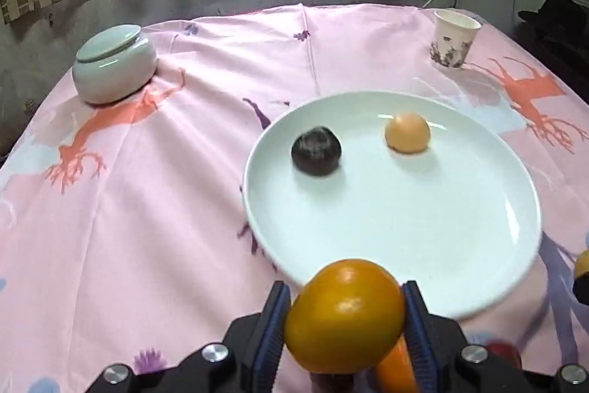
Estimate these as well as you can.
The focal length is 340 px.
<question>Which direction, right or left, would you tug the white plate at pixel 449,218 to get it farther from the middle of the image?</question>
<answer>right</answer>
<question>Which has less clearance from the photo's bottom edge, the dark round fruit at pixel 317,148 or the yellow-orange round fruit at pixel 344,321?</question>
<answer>the yellow-orange round fruit</answer>
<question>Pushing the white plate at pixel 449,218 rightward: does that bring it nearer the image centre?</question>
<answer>no</answer>
